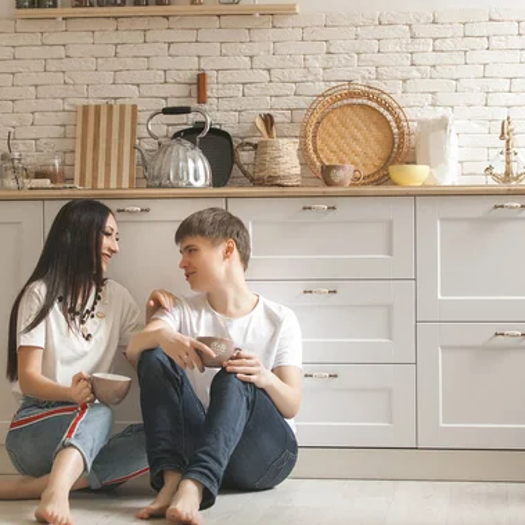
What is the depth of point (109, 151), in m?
4.590
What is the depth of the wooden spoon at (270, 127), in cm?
452.0
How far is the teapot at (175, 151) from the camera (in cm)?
415.6
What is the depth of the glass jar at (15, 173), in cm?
447.3
